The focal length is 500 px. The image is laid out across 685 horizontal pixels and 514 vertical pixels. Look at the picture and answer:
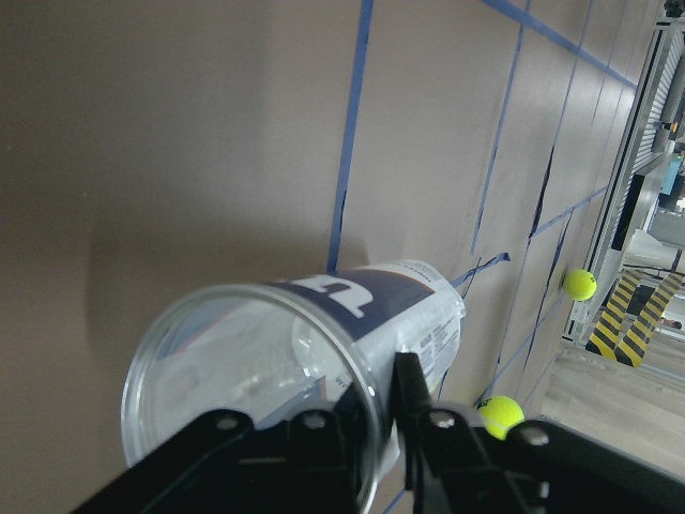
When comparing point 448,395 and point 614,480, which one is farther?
point 448,395

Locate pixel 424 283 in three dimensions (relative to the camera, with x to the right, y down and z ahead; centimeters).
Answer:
(3.4, 1.3, 23.6)

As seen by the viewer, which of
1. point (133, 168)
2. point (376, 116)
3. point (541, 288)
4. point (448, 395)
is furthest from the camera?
point (541, 288)

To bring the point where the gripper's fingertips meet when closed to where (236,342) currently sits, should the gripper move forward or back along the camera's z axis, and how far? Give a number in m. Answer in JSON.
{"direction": "forward", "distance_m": 0.056}

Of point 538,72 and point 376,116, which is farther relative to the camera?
point 538,72

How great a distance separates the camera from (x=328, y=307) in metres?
0.162

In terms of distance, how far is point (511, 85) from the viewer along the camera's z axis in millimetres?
450

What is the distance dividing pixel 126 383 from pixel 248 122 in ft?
0.358

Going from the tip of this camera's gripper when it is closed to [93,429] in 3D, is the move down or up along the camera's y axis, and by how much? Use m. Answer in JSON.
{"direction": "down", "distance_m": 0.026}

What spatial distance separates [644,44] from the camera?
1.060 meters

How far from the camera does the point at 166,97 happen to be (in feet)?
0.556

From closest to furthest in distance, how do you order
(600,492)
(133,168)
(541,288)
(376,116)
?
(600,492) < (133,168) < (376,116) < (541,288)

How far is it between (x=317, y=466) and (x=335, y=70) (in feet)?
0.643

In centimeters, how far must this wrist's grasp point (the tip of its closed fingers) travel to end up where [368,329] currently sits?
1.6

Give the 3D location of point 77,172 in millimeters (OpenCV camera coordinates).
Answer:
(-83, -25, 152)

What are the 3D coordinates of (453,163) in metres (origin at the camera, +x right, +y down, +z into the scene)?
(0.080, -0.072, 0.394)

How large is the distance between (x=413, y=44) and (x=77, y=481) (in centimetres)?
27.1

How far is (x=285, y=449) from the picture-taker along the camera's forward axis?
10.2cm

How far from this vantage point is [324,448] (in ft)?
0.326

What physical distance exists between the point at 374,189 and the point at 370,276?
10.6cm

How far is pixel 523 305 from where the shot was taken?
2.662 ft

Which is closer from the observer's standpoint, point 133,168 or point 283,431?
point 283,431

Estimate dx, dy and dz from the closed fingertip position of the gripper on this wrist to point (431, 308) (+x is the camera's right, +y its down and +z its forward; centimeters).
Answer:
(2.4, -1.5, 6.0)

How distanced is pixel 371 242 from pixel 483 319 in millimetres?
340

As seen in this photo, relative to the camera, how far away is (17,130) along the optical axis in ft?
0.443

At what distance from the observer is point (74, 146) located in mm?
149

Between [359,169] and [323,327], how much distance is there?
0.151 metres
